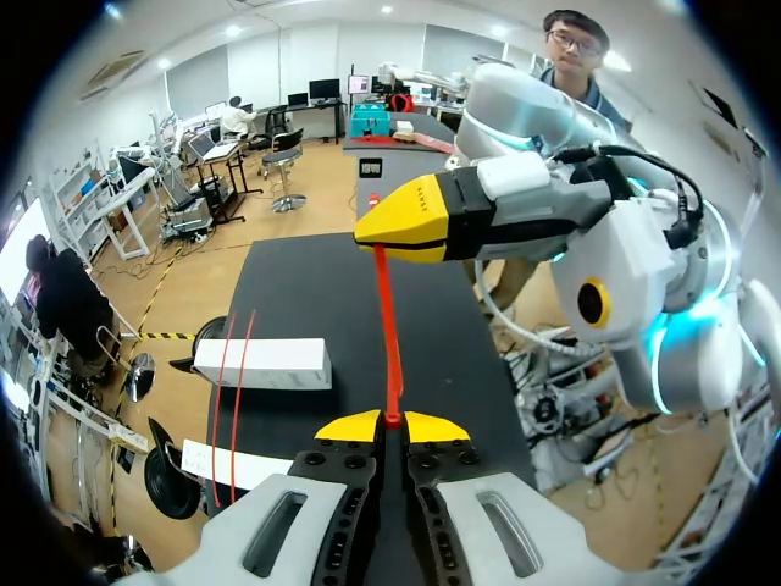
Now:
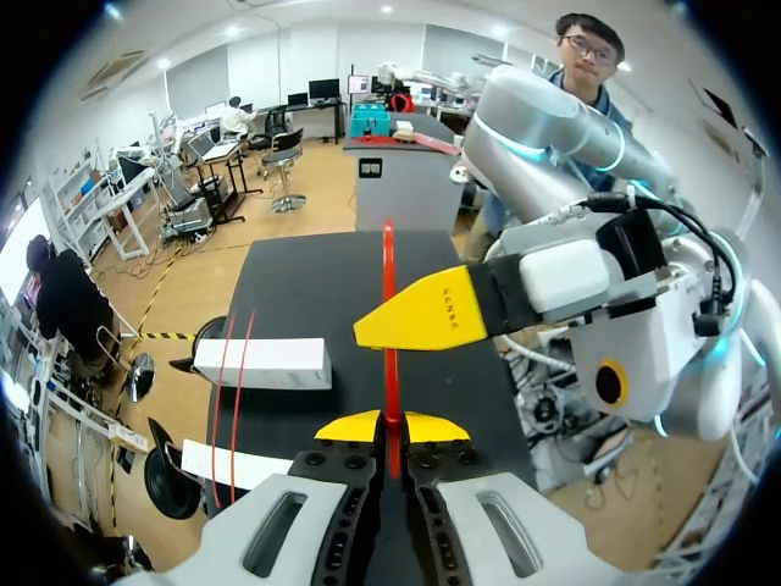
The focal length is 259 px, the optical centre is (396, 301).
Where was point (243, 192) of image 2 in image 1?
[243, 192]
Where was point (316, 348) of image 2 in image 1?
[316, 348]
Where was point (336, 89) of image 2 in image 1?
[336, 89]
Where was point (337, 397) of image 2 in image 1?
[337, 397]
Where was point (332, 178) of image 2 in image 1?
[332, 178]
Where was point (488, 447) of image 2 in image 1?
[488, 447]
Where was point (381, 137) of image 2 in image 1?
[381, 137]
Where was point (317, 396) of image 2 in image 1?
[317, 396]
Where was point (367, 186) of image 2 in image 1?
[368, 186]
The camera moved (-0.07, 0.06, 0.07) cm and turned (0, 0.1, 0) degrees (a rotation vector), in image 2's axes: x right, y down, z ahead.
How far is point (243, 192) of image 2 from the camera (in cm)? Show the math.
Same point in image 1: (243, 192)
Lens distortion: too large to triangulate
Estimated depth: about 252.5 cm
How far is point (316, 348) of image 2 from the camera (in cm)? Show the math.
Same point in image 1: (316, 348)
Lens distortion: small
Corrected for the turn = (316, 348) rotated by (0, -0.1, 0) degrees = (316, 348)
Shift in x = 316 - 316 = 0 px, too small to triangulate
Estimated depth: about 44.5 cm
